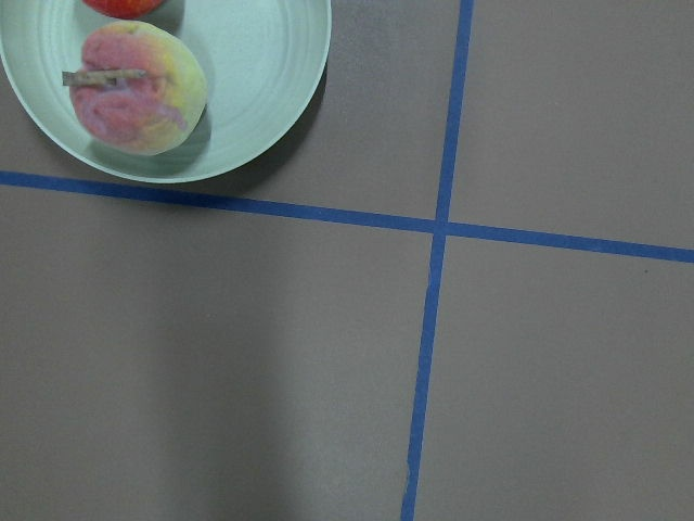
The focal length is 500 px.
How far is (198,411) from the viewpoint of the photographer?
1.249ft

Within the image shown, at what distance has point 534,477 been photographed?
0.396 m

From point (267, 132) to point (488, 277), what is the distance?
0.657 ft

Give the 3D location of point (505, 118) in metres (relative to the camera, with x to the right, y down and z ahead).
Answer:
(0.123, -0.109, 0.389)

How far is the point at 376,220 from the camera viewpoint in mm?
385

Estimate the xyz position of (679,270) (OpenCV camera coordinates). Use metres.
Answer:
(0.266, 0.010, 0.399)

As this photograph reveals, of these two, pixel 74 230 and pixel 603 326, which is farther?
pixel 603 326

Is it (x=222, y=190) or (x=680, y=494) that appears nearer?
(x=222, y=190)

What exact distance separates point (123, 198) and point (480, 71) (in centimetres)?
28.9

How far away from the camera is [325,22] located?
34.9 centimetres

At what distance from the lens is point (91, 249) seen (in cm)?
37.3

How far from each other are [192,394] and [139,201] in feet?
0.496

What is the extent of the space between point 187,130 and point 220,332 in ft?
0.492

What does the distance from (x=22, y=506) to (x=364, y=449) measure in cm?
26.2

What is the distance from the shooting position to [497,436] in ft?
1.292

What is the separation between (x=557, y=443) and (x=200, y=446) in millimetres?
280

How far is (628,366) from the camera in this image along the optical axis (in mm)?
398

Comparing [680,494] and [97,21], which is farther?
[680,494]

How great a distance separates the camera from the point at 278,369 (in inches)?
15.10

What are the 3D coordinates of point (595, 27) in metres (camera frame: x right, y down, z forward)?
(0.195, -0.181, 0.391)

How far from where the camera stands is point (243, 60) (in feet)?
1.206
